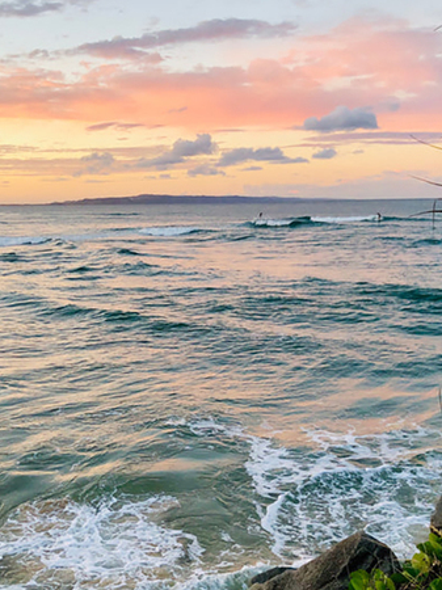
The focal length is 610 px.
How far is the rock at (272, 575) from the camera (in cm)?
442.6
